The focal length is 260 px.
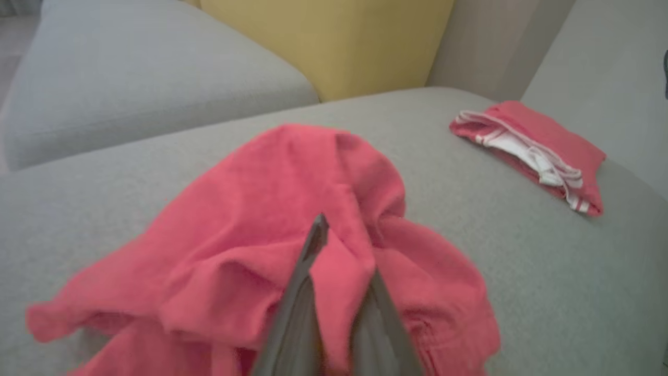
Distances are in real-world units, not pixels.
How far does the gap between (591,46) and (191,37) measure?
3.337ft

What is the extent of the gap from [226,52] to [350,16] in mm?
293

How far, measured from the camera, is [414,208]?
0.236 m

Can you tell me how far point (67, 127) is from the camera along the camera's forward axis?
353 mm

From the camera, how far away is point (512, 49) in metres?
0.560

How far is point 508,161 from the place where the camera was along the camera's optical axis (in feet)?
1.061

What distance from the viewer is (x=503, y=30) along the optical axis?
0.558 meters

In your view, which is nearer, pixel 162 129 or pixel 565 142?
pixel 565 142

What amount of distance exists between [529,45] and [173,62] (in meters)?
0.792

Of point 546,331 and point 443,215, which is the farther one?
point 443,215

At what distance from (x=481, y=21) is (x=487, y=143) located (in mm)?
459

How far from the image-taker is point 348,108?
0.397m

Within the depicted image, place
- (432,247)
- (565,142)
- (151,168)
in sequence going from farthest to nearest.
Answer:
(565,142) → (151,168) → (432,247)

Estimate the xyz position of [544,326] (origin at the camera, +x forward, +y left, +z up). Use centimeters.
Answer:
(18.0, -15.5, -9.3)

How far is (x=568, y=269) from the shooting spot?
8.65 inches

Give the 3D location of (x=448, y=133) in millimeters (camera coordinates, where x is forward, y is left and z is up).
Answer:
(362, -164, 94)

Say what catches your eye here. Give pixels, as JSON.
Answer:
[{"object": "cloth", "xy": [235, 219]}]

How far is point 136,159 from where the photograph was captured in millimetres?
255
